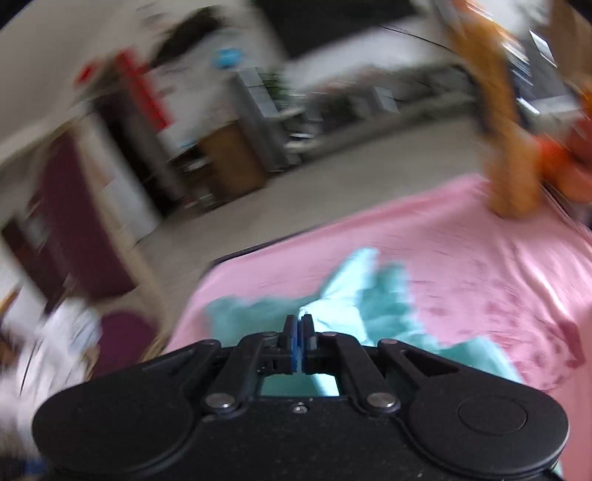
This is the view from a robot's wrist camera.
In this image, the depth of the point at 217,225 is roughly 2.1 meters.
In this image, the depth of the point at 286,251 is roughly 0.5 meters.
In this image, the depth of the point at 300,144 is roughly 2.2 meters.
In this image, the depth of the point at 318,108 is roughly 2.0 meters.
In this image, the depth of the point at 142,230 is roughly 3.4 meters.
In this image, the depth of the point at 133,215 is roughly 3.3 meters.
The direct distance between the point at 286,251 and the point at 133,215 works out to 3.7 meters.
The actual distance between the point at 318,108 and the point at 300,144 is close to 0.3 meters.
